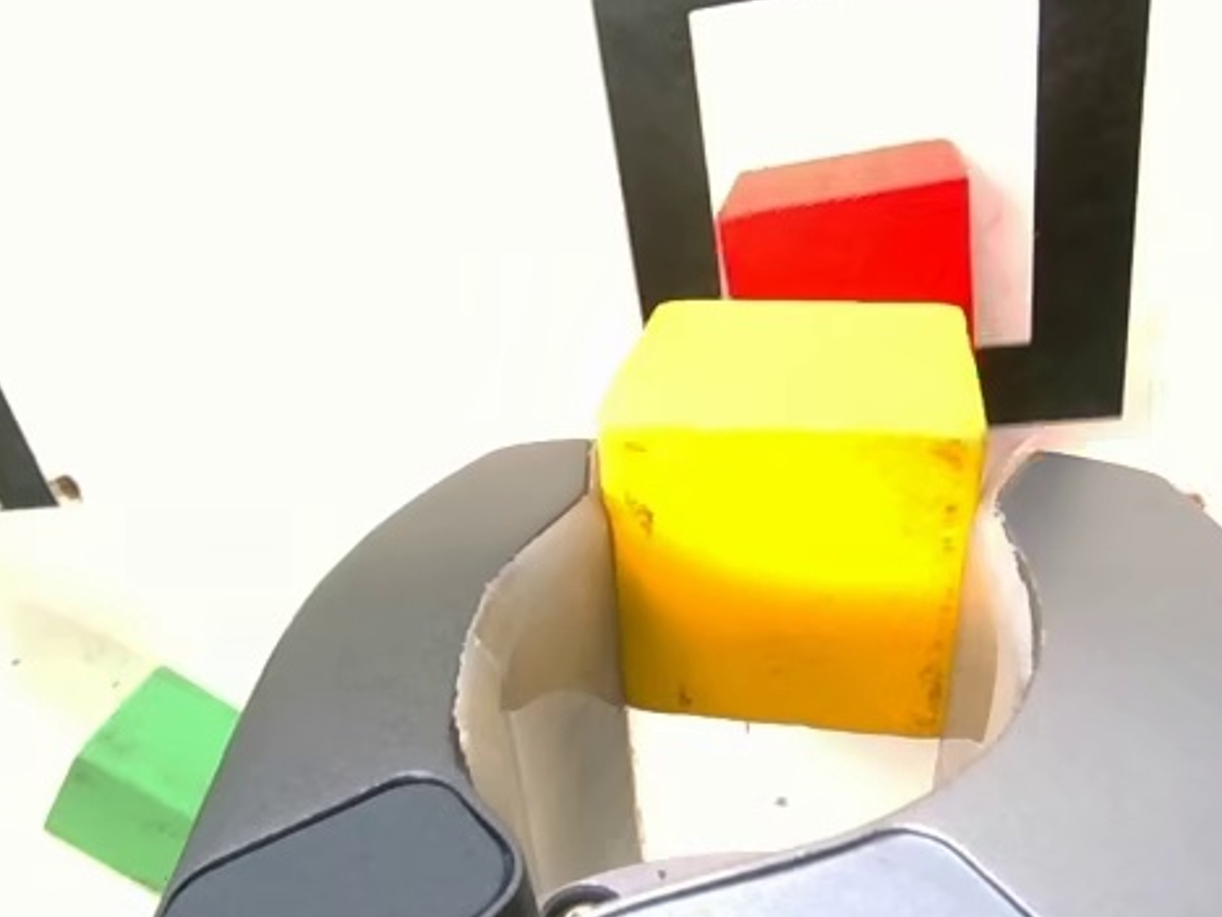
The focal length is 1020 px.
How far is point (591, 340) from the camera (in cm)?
22.4
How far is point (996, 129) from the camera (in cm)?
18.8
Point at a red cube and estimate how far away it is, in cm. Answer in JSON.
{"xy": [868, 225], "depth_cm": 16.8}
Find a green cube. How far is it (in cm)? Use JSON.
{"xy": [131, 795], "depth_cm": 27.1}
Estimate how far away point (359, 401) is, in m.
0.243
